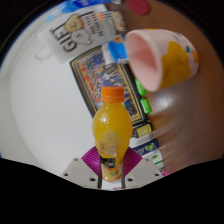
Distance of the pink cup at pixel 158,55 relative to the spot at pixel 183,124 in m? Just the number.
Answer:
0.211
Give me the range from the camera to the spot at pixel 50,61. Report lengths in m. Just the number.
Answer:
0.548
From where this photo was taken, how far away is the pink cup at pixel 158,55 in m? Just the number.
Answer:
0.061
